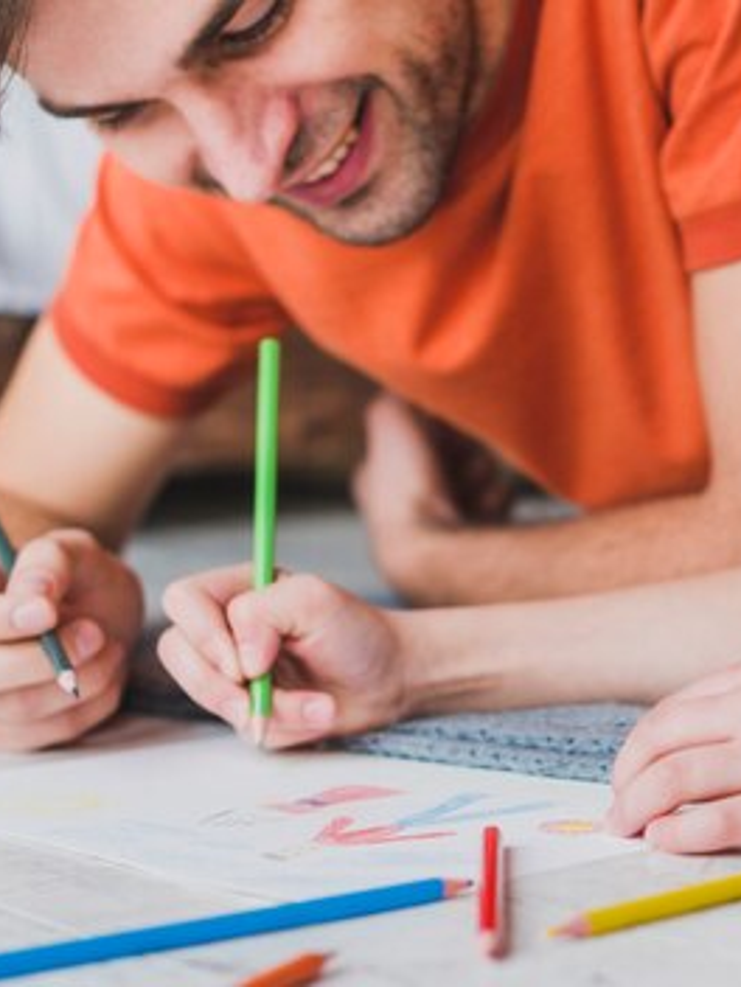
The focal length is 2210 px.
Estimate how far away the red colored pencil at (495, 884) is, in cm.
92.4
